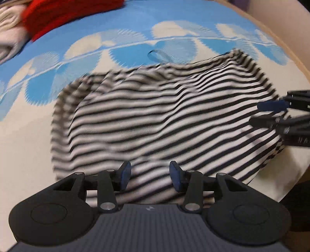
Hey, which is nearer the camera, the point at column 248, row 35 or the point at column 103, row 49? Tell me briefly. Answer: The point at column 103, row 49 is nearer.
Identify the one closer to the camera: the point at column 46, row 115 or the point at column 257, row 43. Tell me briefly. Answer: That would be the point at column 46, row 115.
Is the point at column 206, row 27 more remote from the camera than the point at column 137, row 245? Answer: yes
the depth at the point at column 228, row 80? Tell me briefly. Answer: Around 23.8 cm.
